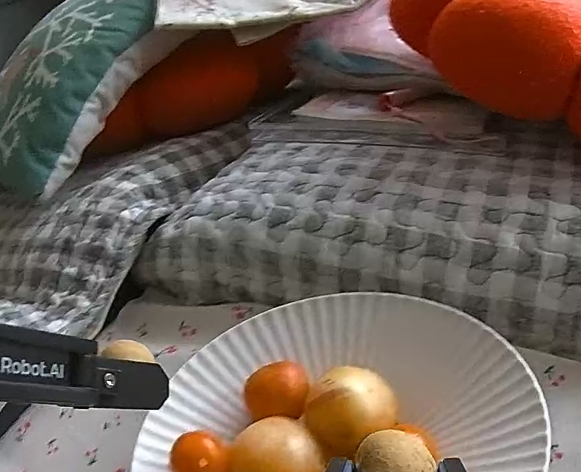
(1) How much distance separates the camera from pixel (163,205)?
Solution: 50.1 cm
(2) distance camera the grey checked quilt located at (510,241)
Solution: 33.1 cm
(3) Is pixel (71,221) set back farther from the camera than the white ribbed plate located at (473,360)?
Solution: Yes
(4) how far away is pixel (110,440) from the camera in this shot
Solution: 33.4 cm
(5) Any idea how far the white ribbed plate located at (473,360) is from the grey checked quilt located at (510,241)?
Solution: 9.3 cm
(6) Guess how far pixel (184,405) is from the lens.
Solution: 29.7 cm
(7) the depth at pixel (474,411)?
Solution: 25.6 cm
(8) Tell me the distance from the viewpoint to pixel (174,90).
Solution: 59.0 cm
